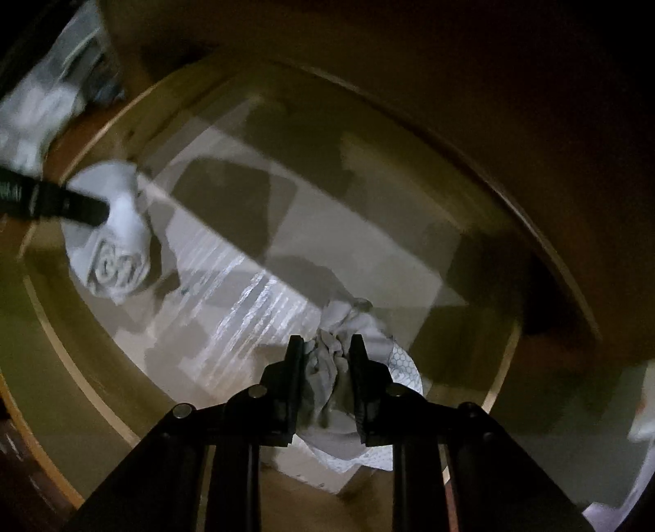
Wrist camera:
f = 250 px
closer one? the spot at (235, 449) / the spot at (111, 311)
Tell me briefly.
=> The spot at (235, 449), by the look of it.
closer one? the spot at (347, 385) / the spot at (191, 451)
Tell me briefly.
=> The spot at (191, 451), by the look of it.
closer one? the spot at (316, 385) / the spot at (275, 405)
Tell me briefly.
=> The spot at (275, 405), by the look of it.
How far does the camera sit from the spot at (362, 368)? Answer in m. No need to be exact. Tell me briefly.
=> Approximately 0.09 m.
